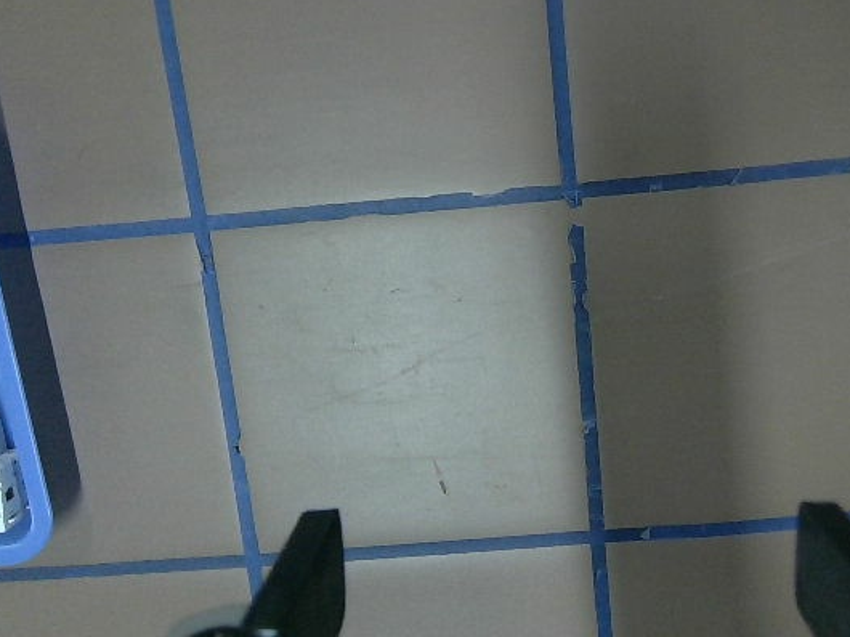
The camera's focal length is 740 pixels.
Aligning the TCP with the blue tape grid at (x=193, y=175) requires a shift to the left.
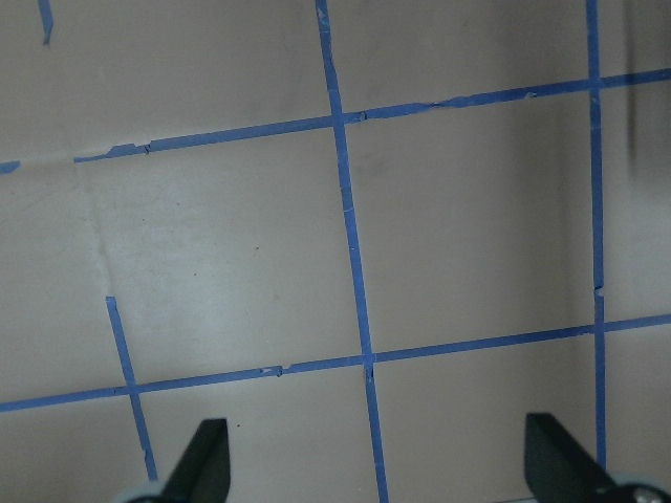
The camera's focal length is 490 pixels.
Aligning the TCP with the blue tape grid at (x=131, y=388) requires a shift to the left.
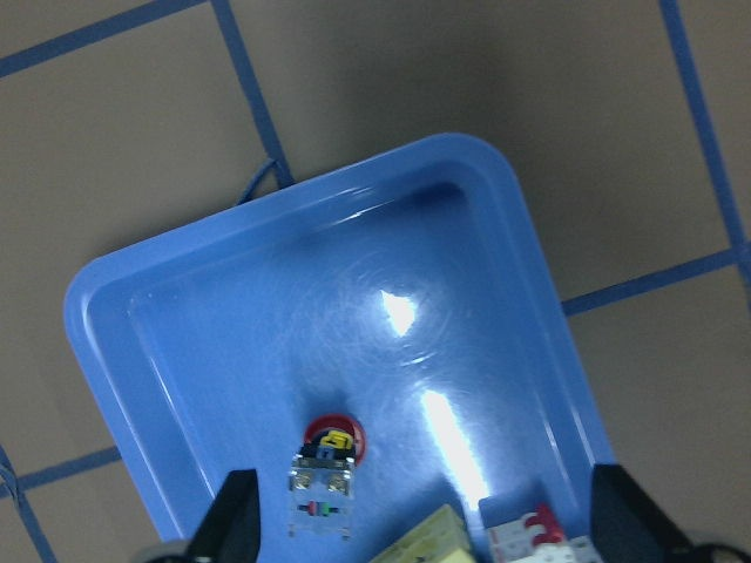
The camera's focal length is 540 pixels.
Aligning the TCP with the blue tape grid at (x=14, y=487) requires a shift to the left.
